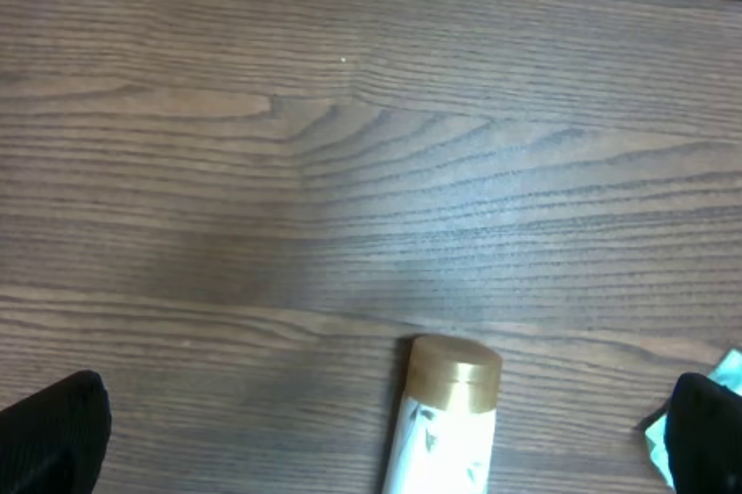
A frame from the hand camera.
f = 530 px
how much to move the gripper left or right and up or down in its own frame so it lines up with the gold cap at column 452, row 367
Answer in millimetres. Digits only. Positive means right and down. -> (36, 109)
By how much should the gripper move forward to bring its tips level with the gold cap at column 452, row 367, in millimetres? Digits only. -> 130
